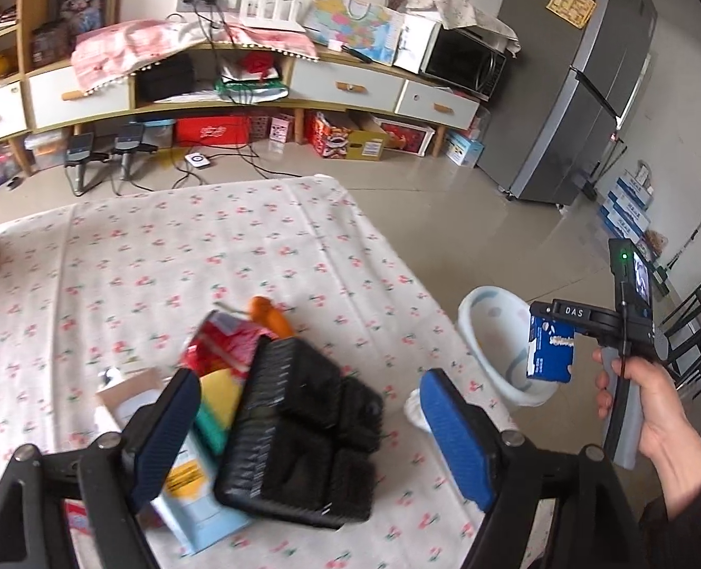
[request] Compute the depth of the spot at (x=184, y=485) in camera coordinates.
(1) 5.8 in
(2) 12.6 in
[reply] 1
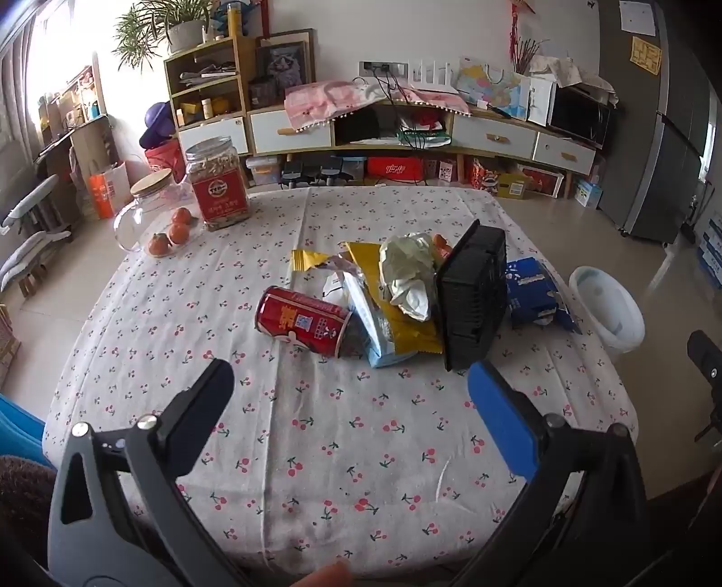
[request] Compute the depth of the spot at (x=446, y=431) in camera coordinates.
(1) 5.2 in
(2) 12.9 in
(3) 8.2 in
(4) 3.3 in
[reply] 3
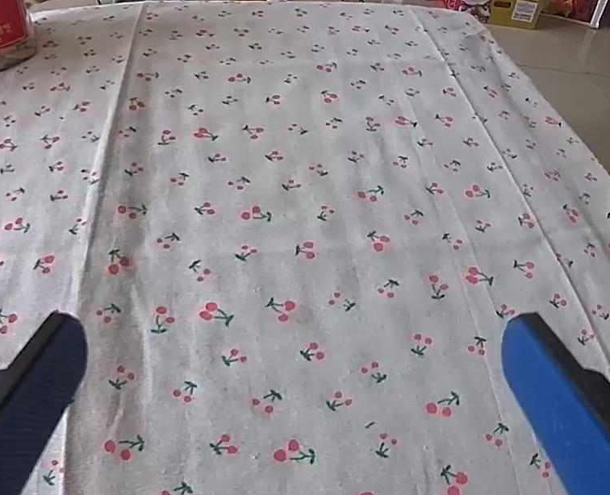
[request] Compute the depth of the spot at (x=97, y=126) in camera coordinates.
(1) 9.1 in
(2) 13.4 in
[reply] 2
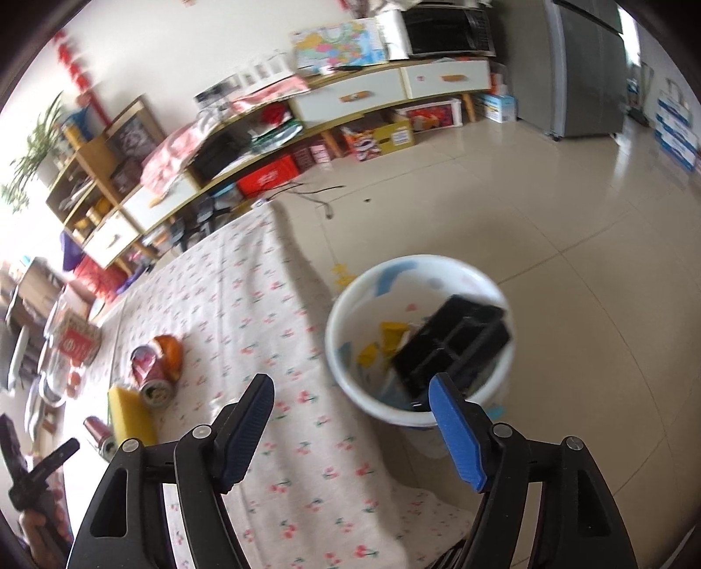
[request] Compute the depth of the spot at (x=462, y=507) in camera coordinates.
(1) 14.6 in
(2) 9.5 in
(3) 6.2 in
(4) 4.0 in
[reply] 1
